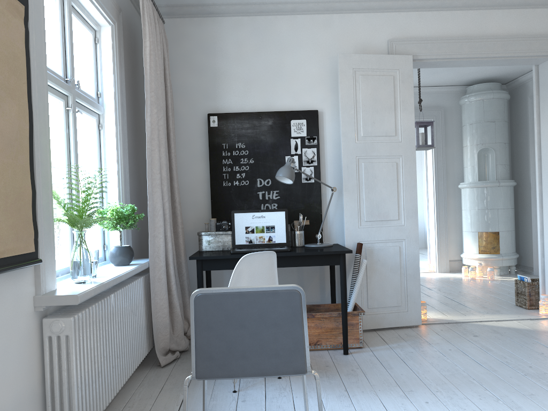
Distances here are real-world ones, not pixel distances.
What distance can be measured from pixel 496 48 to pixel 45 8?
11.7ft

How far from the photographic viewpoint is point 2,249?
1688 mm

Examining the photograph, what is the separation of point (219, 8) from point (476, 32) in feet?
7.38

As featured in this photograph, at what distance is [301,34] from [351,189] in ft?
4.67

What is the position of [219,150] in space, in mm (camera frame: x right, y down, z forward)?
(-469, -548, 4057)

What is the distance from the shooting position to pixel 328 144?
4.14 m

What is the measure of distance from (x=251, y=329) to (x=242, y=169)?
8.01 feet

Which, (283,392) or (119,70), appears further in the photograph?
(119,70)

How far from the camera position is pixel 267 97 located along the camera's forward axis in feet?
13.5

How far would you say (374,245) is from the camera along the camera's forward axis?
4.03 m

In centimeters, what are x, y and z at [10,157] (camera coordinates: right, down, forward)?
(-98, -21, 176)

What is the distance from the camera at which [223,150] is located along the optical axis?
4058mm

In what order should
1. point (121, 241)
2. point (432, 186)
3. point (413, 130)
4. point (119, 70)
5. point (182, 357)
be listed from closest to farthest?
point (121, 241)
point (119, 70)
point (182, 357)
point (413, 130)
point (432, 186)

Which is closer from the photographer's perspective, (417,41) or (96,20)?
(96,20)

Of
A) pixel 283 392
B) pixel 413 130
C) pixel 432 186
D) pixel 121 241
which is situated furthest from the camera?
pixel 432 186

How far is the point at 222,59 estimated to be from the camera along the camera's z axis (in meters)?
4.11

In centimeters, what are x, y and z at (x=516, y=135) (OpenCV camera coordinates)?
(362, -118, 710)

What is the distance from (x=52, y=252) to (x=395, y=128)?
2.95 metres

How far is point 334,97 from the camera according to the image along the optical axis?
13.6ft

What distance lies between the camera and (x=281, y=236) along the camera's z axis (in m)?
3.75

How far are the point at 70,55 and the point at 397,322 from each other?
3.18m

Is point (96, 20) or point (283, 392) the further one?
point (96, 20)

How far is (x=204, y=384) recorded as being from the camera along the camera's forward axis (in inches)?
87.6
